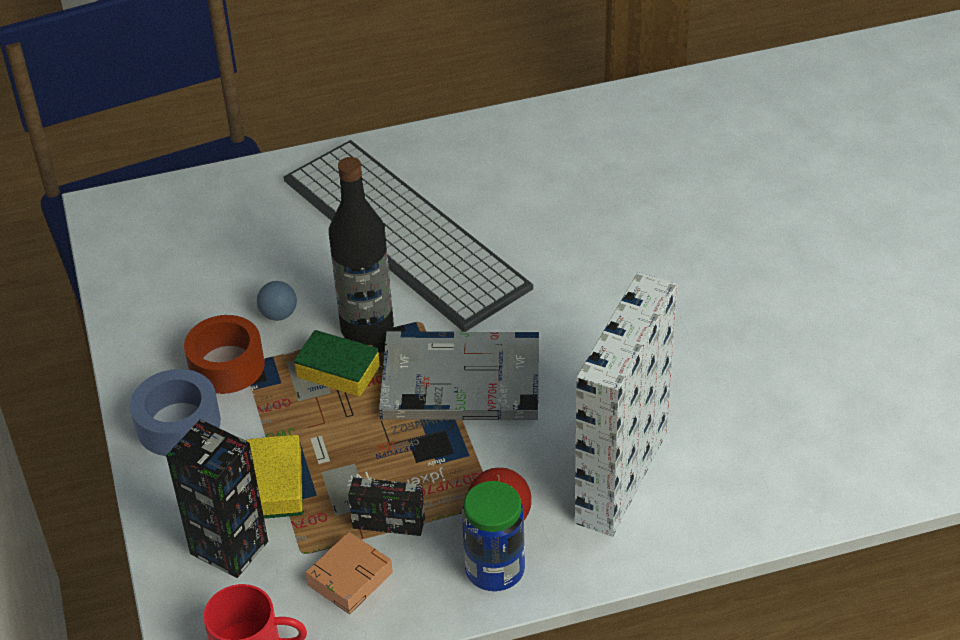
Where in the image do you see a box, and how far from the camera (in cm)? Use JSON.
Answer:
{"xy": [386, 506], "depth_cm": 221.9}

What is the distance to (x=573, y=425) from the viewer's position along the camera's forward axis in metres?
2.376

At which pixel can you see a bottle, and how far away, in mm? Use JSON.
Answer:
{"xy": [360, 261], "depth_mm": 2373}

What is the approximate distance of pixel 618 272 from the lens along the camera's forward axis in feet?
8.456

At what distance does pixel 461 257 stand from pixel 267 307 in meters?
0.296

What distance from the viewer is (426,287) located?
2.546 m

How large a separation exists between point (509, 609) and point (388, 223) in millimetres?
705

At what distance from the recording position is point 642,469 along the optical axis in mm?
2288

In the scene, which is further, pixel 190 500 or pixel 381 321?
pixel 381 321

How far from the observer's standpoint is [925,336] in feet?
8.104

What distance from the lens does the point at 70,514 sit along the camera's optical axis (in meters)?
3.495

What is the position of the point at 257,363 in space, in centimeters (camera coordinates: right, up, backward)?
(-30.5, -6.0, -243.5)

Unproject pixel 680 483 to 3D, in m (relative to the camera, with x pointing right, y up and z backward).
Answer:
(0.260, -0.212, -2.302)

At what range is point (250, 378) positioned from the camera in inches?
95.86

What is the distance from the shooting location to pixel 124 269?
2614 mm

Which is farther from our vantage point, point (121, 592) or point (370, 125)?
point (370, 125)

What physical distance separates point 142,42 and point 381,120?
1.068 metres

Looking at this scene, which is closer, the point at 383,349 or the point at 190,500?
the point at 190,500

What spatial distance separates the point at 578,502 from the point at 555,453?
131 mm
